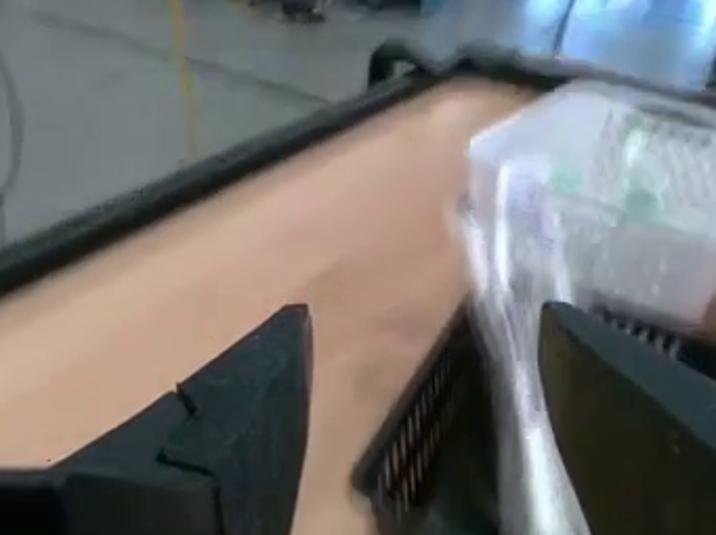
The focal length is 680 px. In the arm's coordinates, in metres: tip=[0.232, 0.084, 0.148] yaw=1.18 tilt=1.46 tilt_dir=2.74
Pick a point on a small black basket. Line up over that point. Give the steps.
Small black basket: pixel (425, 475)
Going straight down, the gripper lands: below the image
Offset right in the image ≈ 0.029 m
Offset up in the image ≈ 0.101 m
Image right, in the arm's axes = (cos(yaw), sin(yaw)) = (cos(1.18), sin(1.18)) = (0.381, 0.925)
Image up, in the arm's axes = (-sin(yaw), cos(yaw)) = (-0.925, 0.381)
Move = offset right × image right + offset up × image up = 0.029 × (0.381, 0.925) + 0.101 × (-0.925, 0.381) = (-0.082, 0.065) m
New position = tip + move = (0.232, 0.084) + (-0.082, 0.065) = (0.150, 0.149) m
Length of the move = √((-0.082)² + 0.065²) = 0.105 m
Lined up before moving (within 0.02 m)? 0.105 ≥ 0.02, so no
